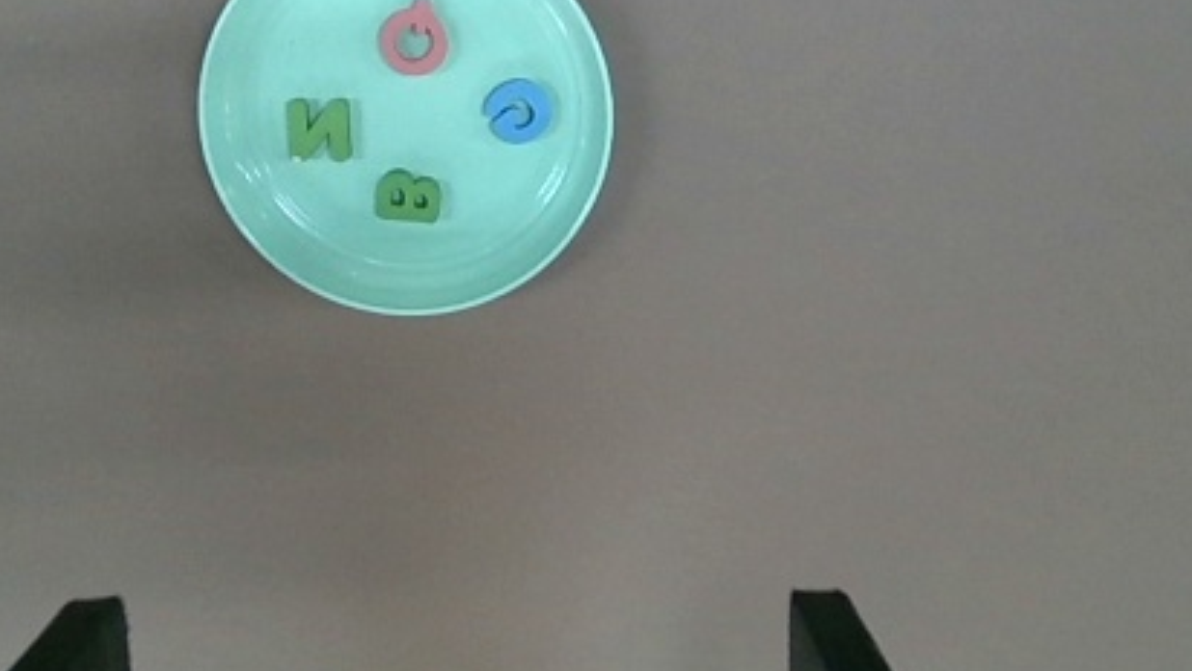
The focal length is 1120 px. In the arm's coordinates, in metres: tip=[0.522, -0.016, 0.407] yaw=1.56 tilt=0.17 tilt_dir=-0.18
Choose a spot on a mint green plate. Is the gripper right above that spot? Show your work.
Mint green plate: at (406, 151)
Spot straight below the gripper: (525, 102)
Error right in the image ≈ -0.060 m
Error up in the image ≈ -0.025 m
Image right, in the arm's axes = (cos(yaw), sin(yaw)) = (cos(1.56), sin(1.56)) = (0.011, 1.000)
Image up, in the arm's axes = (-sin(yaw), cos(yaw)) = (-1.000, 0.011)
Move = error right × image right + error up × image up = -0.060 × (0.011, 1.000) + (-0.025) × (-1.000, 0.011) = (0.024, -0.060) m
New position = tip + move = (0.522, -0.016) + (0.024, -0.060) = (0.546, -0.076) m
Length of the move = √(0.024² + (-0.060)²) = 0.065 m
Lined up (within 0.02 m)? 0.065 ≥ 0.02, so no
